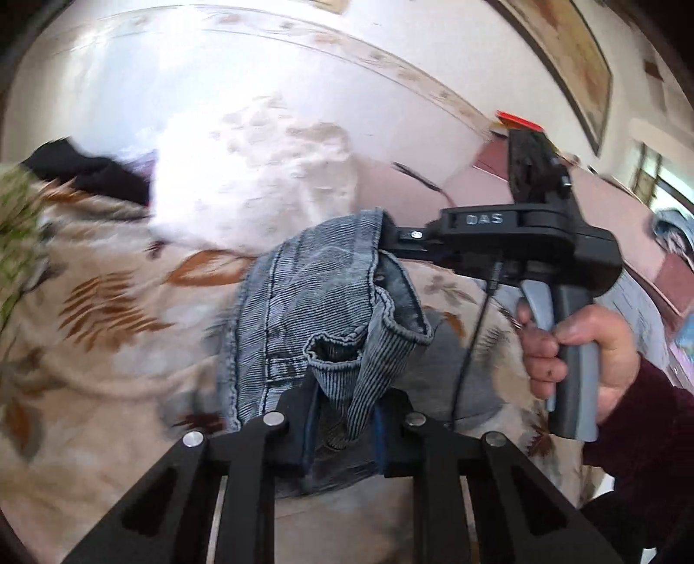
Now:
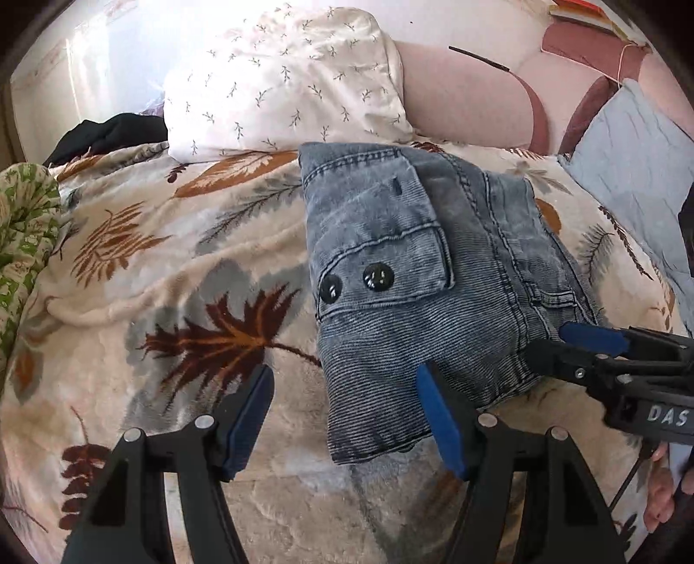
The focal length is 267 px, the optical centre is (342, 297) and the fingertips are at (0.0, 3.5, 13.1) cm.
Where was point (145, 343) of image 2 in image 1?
[182, 422]
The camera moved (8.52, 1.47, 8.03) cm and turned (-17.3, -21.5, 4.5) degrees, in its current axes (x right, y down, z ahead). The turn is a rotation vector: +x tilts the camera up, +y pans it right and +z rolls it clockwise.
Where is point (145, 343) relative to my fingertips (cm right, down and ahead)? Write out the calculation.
Match in image 1: (182, 422)
Lens distortion: noticeable, but triangulation still works here
With the camera's turn undone = (182, 422) rotated by (17.3, 21.5, -4.5) degrees = (311, 330)
Disparity in x = 311 - 145 = 166 px
Pixels from centre = 311 - 342 = -31 px
Depth = (focal length · move right - pixels from centre · move ahead) / disparity = (267 · 8.52 - (-31) · 8.03) / 166 = (2274.84 - (-248.93)) / 166 = 2523.77 / 166 = 15.2 cm
Right of the camera ≈ -14.2 cm
Down from the camera ≈ 3.3 cm
Offset = (right, down, depth) - fingertips = (-14.2, 3.3, 15.2) - (0.0, 3.5, 13.1) = (-14.2, -0.2, 2.1) cm
Between the fingers? no
